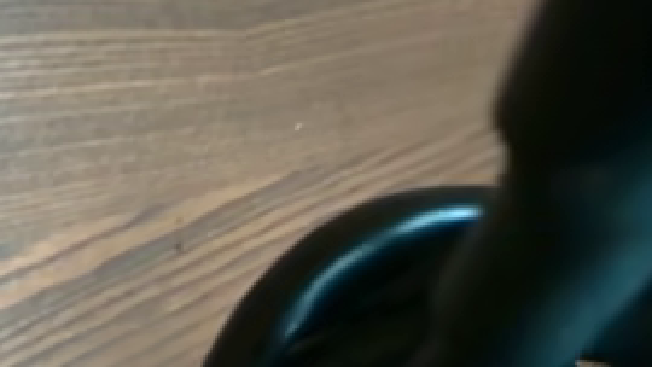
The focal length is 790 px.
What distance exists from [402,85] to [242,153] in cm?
11.9

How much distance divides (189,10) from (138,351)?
150 millimetres

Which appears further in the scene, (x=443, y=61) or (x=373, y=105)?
(x=443, y=61)

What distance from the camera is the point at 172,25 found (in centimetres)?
33.6

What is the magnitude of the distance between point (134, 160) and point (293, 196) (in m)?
0.093

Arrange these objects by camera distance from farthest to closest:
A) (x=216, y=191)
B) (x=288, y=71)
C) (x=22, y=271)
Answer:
1. (x=288, y=71)
2. (x=216, y=191)
3. (x=22, y=271)

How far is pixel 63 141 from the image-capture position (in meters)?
0.302

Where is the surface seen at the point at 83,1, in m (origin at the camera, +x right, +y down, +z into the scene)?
(-0.098, -0.074, 0.304)

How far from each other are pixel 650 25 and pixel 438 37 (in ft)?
1.369

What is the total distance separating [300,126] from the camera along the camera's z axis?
1.287 ft

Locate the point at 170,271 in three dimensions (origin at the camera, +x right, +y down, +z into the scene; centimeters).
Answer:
(-6.9, 3.9, 34.1)

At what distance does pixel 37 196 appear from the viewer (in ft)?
0.968

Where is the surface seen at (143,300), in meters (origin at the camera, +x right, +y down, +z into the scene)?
(-0.079, 0.050, 0.332)

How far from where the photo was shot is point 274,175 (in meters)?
0.381

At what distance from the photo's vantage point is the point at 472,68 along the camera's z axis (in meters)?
0.489

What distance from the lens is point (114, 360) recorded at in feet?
1.063

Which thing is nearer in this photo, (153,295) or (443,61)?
(153,295)

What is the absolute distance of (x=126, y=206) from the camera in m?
0.324

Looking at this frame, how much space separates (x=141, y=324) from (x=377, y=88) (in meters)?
0.183

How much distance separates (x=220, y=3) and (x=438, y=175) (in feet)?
0.585

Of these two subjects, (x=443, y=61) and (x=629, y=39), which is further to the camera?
(x=443, y=61)

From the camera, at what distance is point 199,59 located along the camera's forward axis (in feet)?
1.138

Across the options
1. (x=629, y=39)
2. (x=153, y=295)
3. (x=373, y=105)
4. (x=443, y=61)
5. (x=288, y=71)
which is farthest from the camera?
(x=443, y=61)
